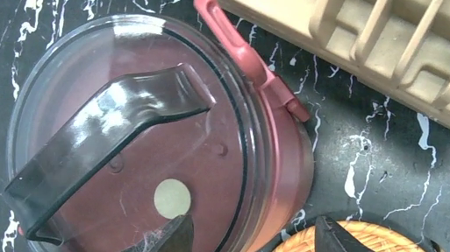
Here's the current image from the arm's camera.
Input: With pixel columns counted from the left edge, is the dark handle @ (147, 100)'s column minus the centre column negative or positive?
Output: negative
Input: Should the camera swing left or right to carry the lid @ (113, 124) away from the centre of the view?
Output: right
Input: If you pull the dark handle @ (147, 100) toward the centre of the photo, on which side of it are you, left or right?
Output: right
